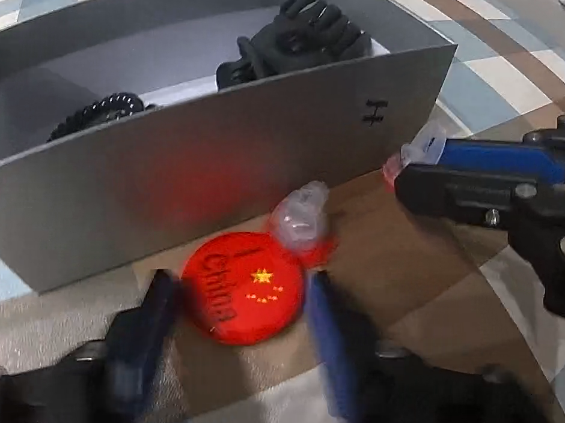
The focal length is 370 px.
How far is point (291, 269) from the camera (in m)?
0.124
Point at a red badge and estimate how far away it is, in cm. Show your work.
Position in the image: (245, 284)
Opposite edges: (188, 300), (301, 274)
Size in pixels = √((301 − 188)² + (300 − 274)²) = 116 px
Actual size ≈ 3.9 cm
Distance from the camera = focal length × actual size ÷ size in pixels = 370 × 3.9 ÷ 116 = 12.4 cm
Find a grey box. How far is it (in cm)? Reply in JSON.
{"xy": [101, 198], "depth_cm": 10.3}
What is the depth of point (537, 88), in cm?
22.4
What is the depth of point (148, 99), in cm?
19.5
